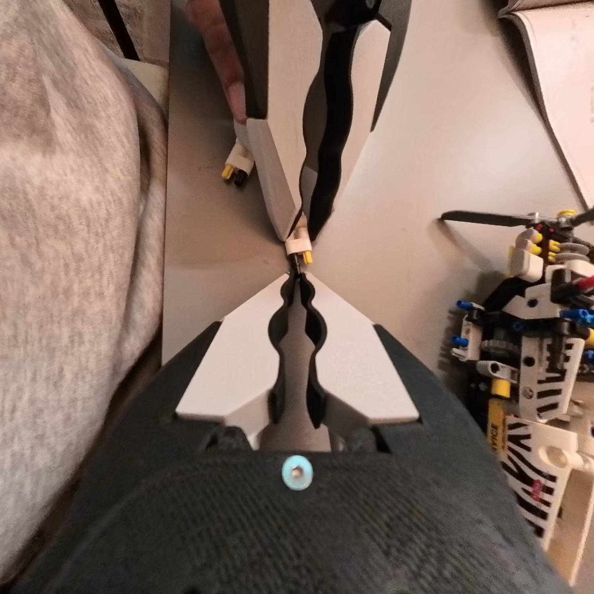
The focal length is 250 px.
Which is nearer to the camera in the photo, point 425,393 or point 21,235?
point 425,393

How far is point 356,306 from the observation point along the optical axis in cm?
16.2

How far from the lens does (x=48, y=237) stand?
0.339 feet

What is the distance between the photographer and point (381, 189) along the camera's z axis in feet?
0.577

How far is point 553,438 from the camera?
114mm

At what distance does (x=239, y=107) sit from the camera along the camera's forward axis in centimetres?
12.6

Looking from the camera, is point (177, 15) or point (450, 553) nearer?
point (450, 553)

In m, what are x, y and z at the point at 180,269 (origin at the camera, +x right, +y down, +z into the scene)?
(-0.066, -0.016, 0.146)

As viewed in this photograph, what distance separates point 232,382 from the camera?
0.237 feet

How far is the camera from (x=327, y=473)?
50 mm

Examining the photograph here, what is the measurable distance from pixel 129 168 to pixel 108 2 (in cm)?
65.3

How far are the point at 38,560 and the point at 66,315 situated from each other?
89 millimetres

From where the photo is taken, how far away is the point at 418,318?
168mm

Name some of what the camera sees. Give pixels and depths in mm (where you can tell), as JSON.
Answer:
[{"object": "black pin", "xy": [297, 267]}, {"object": "white connector", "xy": [298, 245], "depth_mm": 152}]

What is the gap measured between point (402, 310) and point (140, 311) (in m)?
0.157

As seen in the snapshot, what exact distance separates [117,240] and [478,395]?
0.215 m

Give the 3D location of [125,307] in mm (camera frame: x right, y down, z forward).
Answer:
(-90, 6, 137)
